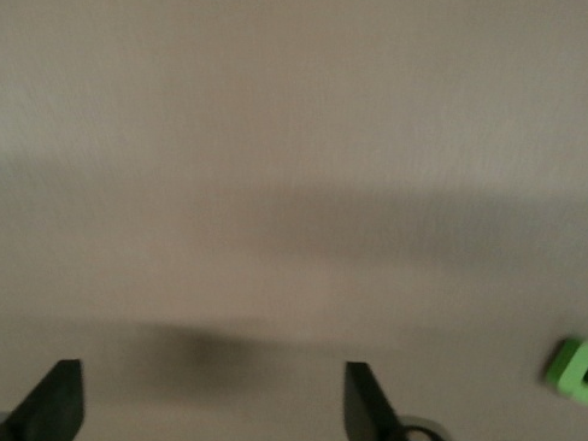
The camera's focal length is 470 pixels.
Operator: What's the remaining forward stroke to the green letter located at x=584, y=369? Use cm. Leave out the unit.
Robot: 3.3
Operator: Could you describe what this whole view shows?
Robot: Most of the view is a plain, brushed-looking greyish-brown surface with soft, blurry shadows across it. Two black gripper fingers reach in from the bottom, with part of a dark ring-shaped thing beside the right one. A green piece with an opening in it is cut off by the right edge.
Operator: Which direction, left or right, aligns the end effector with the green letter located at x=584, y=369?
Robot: right
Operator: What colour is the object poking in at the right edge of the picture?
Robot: Bright green
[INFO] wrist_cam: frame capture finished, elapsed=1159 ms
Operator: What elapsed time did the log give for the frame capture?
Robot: The log gave an elapsed time of 1159 ms.
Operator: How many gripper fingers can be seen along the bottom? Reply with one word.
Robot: Two
